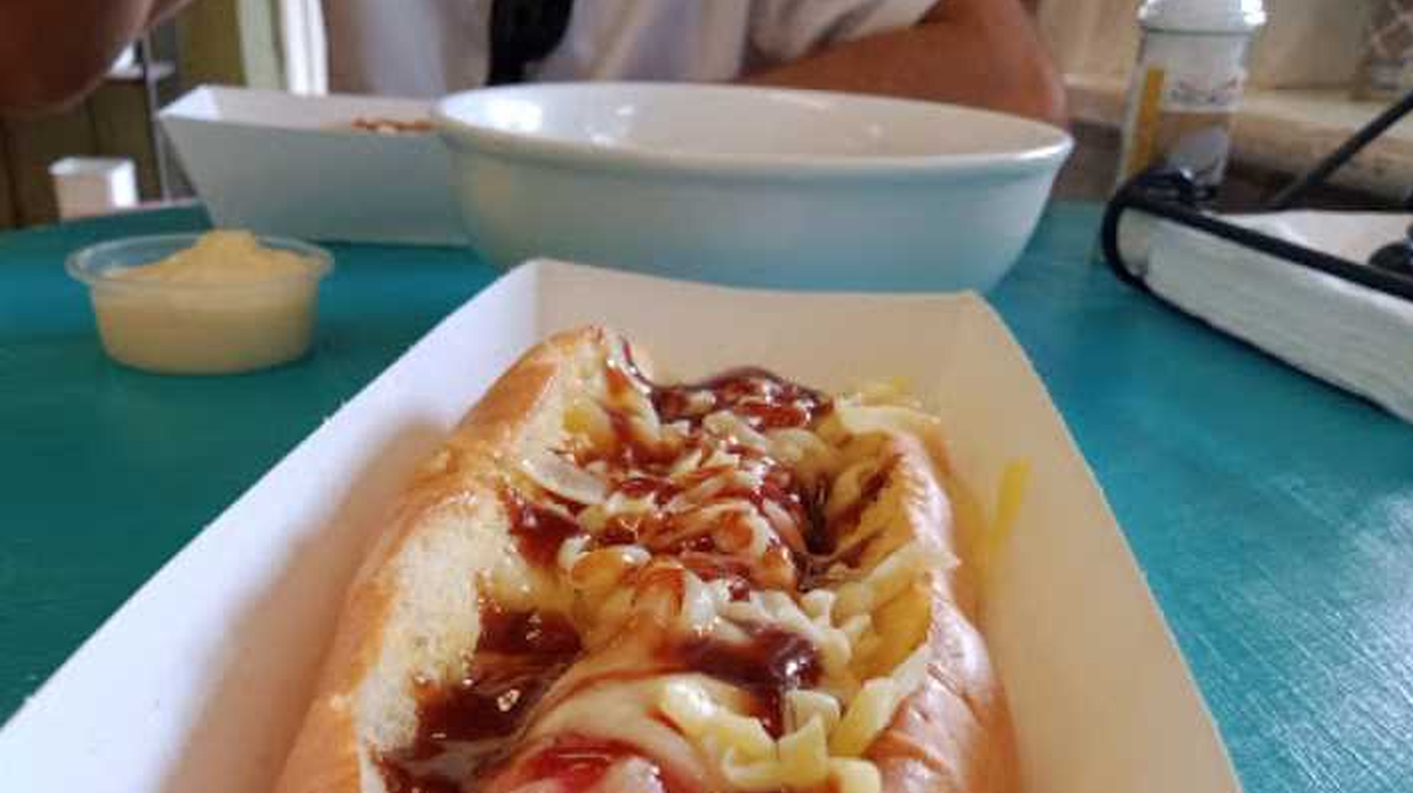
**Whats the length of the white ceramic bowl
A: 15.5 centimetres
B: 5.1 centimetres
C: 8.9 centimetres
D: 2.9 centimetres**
A

